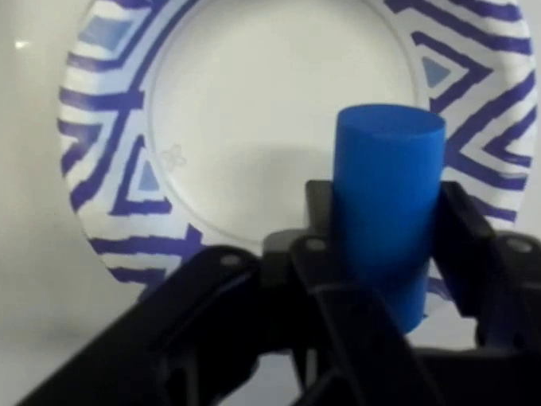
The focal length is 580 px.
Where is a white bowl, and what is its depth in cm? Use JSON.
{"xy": [278, 69], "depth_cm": 20.8}
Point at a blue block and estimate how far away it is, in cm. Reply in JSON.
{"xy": [389, 158], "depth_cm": 14.7}
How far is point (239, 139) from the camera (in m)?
0.213
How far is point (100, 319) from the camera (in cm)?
22.8
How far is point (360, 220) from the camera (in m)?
0.154
